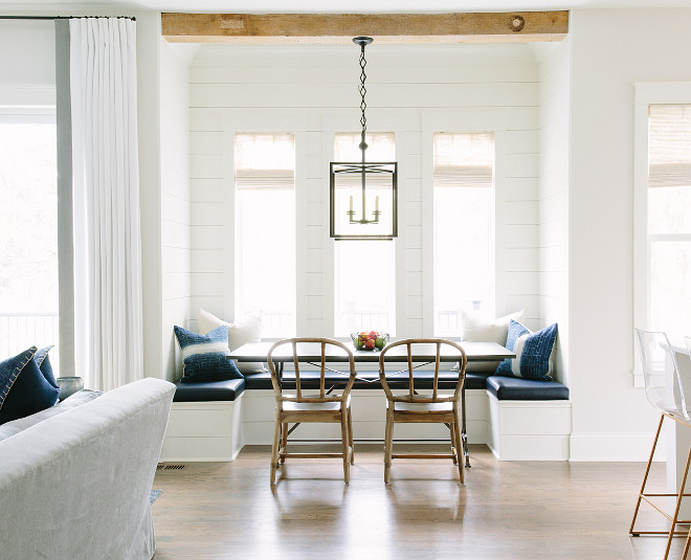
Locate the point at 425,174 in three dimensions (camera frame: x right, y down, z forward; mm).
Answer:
(674, -890, 5094)

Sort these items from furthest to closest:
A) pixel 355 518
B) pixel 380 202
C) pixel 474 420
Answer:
pixel 474 420, pixel 380 202, pixel 355 518

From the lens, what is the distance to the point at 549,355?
4465 mm

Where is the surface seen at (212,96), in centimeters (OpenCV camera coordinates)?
(-112, -154, 510)

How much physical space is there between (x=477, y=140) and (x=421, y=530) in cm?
326

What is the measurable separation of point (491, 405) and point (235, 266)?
7.74 ft

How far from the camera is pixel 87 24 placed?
418 cm

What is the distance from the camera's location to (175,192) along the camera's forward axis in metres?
4.68

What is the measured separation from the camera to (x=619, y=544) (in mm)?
2941

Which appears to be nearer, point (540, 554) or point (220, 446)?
point (540, 554)

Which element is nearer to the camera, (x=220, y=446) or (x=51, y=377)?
(x=51, y=377)

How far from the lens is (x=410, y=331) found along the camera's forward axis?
5113 mm

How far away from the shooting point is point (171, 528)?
3182 mm

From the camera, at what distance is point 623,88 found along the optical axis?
4312 millimetres

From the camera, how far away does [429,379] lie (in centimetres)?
464

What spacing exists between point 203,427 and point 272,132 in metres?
2.47

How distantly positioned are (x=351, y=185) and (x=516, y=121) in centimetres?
150

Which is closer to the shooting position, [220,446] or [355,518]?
[355,518]

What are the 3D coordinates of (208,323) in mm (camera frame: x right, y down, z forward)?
(-1109, 357, 4914)

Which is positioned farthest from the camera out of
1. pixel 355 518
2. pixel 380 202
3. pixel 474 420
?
pixel 474 420

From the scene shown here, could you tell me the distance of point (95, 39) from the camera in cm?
418

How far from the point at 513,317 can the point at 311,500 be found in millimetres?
2302

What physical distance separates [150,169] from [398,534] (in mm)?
2922
